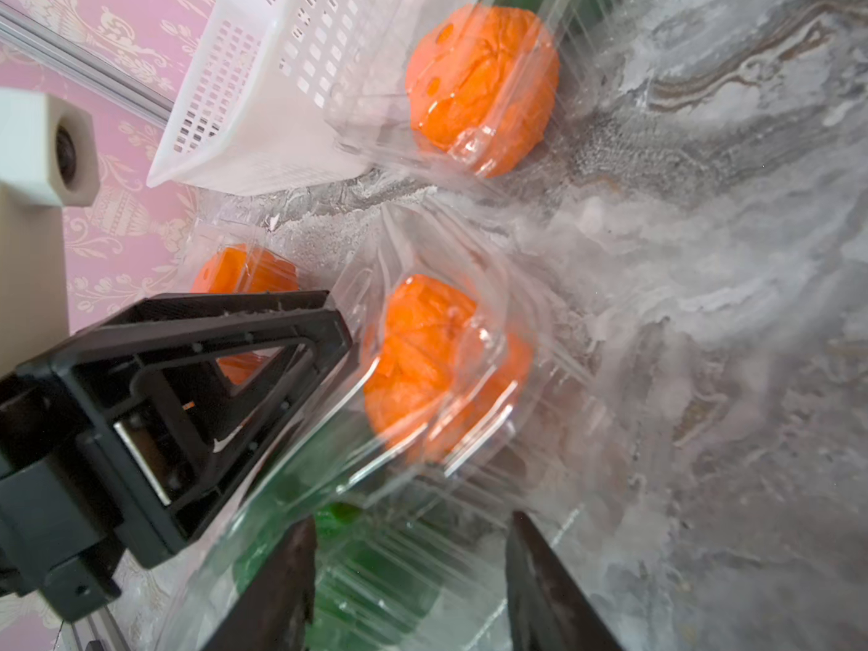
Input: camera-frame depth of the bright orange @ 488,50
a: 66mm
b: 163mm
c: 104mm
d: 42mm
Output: b
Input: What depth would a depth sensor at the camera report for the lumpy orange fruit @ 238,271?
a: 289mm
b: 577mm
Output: a
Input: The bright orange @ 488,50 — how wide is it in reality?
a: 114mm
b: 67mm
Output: b
